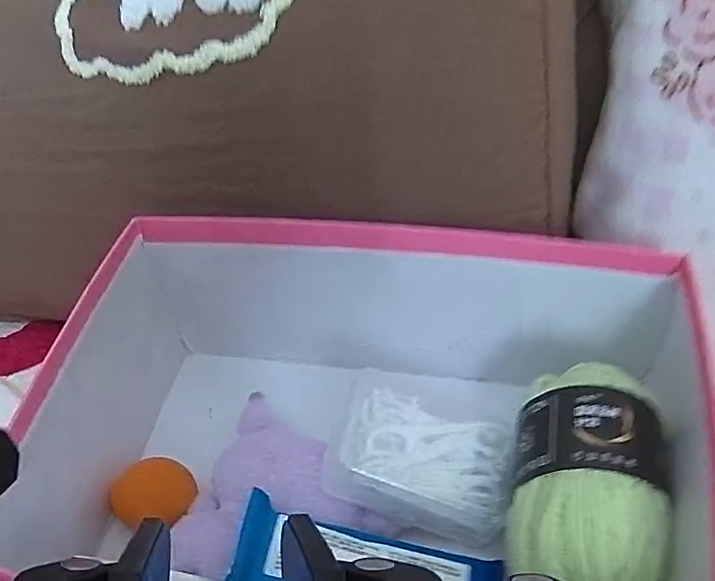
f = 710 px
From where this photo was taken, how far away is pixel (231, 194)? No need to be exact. Its depth is about 0.37 m.
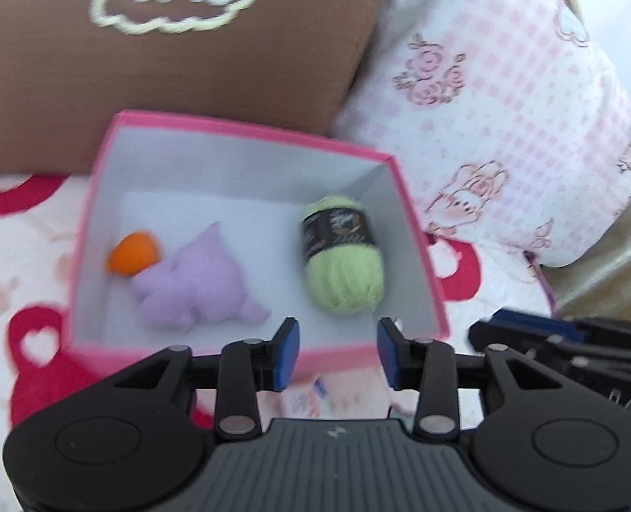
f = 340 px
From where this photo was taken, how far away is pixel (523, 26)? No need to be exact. Its depth is about 0.25 m.
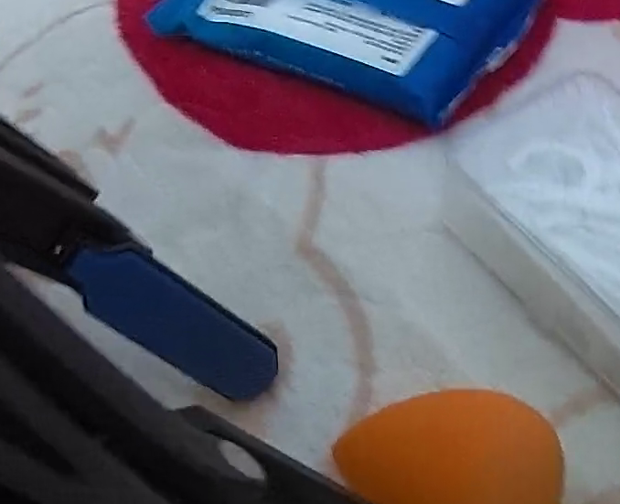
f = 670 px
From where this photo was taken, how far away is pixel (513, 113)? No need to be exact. Its depth is about 0.18 m.
